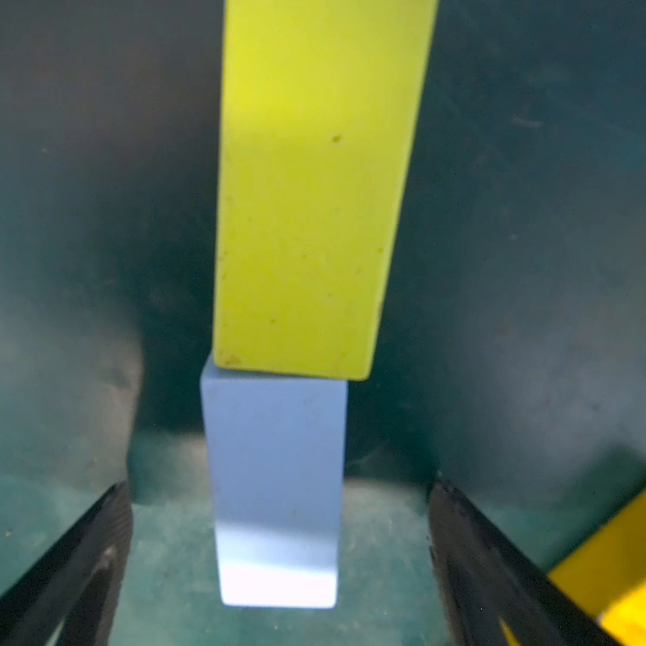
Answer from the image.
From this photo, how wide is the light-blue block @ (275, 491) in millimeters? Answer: Approx. 28 millimeters.
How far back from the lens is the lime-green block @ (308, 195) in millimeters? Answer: Approx. 58 millimeters.
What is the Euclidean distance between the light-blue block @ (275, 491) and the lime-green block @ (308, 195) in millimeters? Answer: Approx. 57 millimeters.
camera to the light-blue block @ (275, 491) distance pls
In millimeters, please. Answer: Approx. 78 millimeters.
